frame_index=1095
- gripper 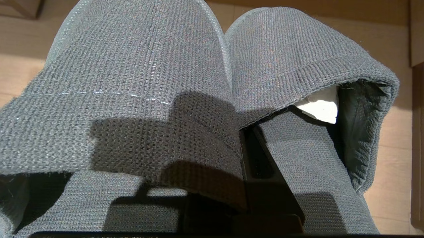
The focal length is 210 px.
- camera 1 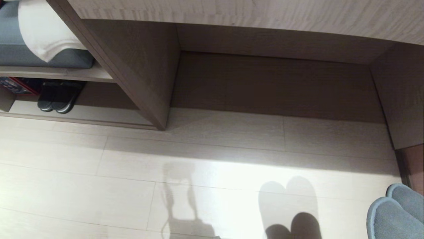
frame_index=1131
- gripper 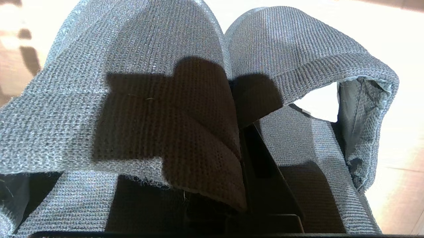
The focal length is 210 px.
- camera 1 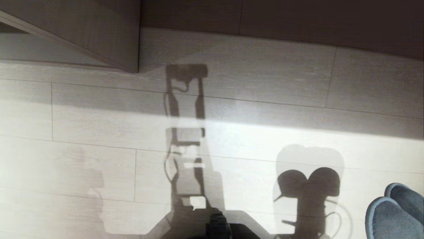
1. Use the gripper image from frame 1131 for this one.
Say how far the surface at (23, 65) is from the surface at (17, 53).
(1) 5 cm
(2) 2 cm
(2) 2 cm
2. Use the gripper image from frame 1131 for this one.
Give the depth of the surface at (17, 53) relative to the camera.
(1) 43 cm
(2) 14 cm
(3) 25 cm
(1) 43 cm
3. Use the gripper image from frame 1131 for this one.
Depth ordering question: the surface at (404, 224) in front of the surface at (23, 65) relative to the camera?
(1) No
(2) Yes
(1) No
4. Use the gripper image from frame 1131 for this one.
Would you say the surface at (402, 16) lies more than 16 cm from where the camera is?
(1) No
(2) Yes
(2) Yes
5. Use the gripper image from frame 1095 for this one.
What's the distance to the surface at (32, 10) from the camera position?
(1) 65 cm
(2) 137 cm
(1) 65 cm
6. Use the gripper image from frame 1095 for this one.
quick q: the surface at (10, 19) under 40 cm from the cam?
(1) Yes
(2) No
(2) No
